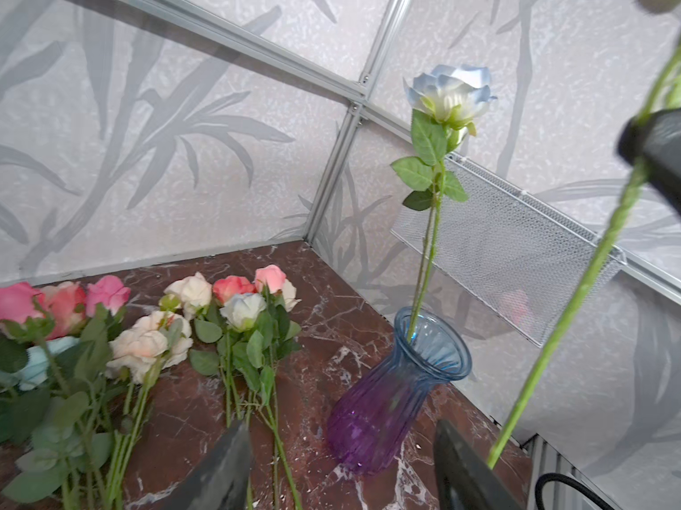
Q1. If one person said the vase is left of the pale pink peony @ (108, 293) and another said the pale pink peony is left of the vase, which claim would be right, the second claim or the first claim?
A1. The second claim

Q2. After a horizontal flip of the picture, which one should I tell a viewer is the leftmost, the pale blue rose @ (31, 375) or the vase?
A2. The vase

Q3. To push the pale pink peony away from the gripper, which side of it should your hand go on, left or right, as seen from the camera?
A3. Right

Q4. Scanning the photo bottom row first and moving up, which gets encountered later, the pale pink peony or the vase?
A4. The pale pink peony

